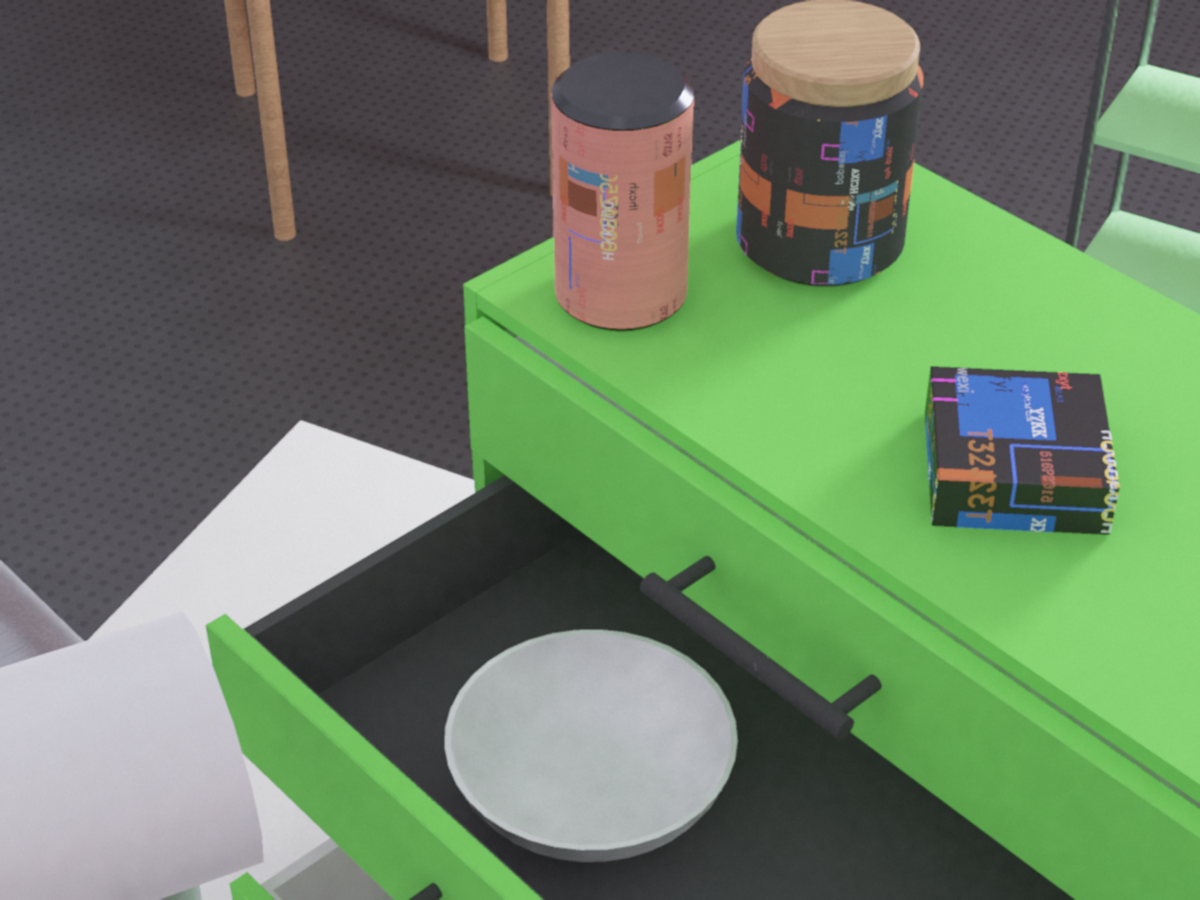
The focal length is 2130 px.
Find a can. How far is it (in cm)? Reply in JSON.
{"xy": [621, 189], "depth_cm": 98.4}
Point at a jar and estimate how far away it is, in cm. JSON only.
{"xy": [828, 142], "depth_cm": 100.9}
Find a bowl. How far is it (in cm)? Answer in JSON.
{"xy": [590, 744], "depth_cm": 108.2}
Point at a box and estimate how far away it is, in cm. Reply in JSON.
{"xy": [1019, 451], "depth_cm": 92.9}
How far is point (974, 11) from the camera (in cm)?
330.2
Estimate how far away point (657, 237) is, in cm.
100.7
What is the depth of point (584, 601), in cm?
116.7
